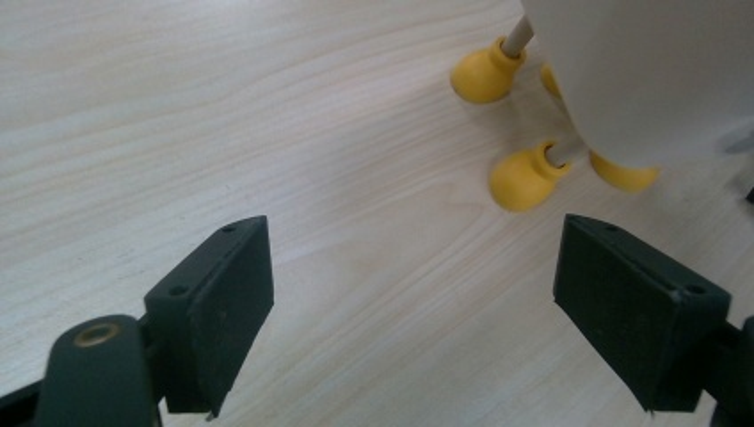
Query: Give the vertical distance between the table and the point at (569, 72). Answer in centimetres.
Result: It's 8.2 cm up.
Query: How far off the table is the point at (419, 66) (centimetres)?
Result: It's 0.0 cm up.
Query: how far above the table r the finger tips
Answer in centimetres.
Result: I'd estimate 9.2 cm.
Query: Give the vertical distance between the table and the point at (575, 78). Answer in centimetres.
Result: It's 8.4 cm up.
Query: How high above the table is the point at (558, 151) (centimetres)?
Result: Its height is 3.6 cm.
